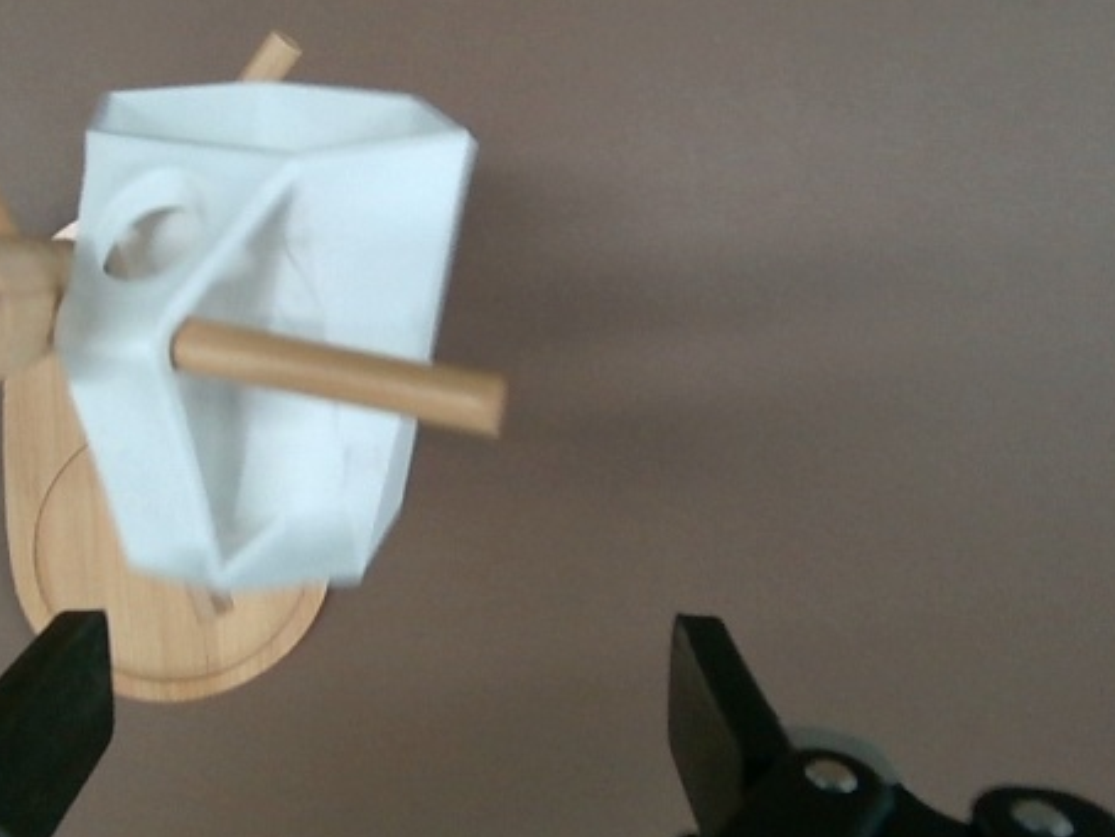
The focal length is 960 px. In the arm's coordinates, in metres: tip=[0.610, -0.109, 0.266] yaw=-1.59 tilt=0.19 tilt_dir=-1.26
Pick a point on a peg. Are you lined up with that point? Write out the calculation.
Peg: at (354, 379)
Where the gripper would land: (323, 435)
Gap right in the picture ≈ -0.006 m (measured in the arm's xy plane; from this camera angle, the point appears right of the landing spot)
Gap up in the picture ≈ 0.052 m
Picture right, in the arm's axes = (cos(yaw), sin(yaw)) = (cos(-1.59), sin(-1.59)) = (-0.019, -1.000)
Picture up, in the arm's axes = (-sin(yaw), cos(yaw)) = (1.000, -0.019)
Move = gap right · picture right + gap up · picture up = -0.006 · (-0.019, -1.000) + 0.052 · (1.000, -0.019) = (0.052, 0.005) m
Target = tip + move = (0.610, -0.109) + (0.052, 0.005) = (0.662, -0.104) m
Length of the move = √(0.052² + 0.005²) = 0.052 m
Lined up (within 0.02 m)? 0.052 ≥ 0.02, so no
